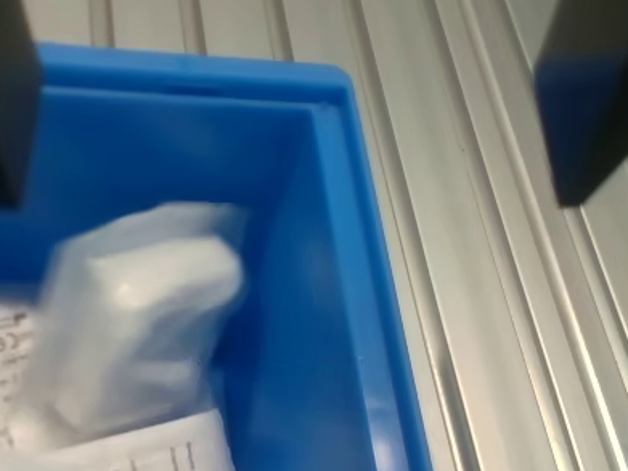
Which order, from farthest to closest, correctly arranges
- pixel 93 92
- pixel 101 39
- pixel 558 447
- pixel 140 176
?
1. pixel 101 39
2. pixel 558 447
3. pixel 140 176
4. pixel 93 92

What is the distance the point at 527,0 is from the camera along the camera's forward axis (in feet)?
1.661

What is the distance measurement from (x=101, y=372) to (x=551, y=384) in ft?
0.631

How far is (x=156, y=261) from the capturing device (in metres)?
0.276

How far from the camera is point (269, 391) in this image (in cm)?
28.9

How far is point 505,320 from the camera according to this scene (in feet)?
1.296

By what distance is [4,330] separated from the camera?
28.8 centimetres

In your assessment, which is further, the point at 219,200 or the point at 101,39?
the point at 101,39

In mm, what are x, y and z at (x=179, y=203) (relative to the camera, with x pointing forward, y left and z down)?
(287, 40, -9)

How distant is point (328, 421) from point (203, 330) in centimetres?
6.3

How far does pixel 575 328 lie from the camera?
0.404 meters

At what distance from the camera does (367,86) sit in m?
0.441

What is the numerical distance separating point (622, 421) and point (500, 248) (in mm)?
82

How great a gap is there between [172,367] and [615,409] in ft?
0.629

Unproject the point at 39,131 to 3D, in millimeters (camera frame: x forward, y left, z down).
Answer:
(252, 72, -27)

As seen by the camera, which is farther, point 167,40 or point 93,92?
point 167,40

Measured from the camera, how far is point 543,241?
1.389ft

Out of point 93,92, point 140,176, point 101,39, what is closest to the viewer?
point 93,92

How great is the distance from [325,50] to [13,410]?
0.767ft

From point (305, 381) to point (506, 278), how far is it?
171 mm

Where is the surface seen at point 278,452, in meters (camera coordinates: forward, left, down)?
(0.277, 0.010, 0.061)

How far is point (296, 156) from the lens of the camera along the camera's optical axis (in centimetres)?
27.2

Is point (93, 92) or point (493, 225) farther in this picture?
point (493, 225)
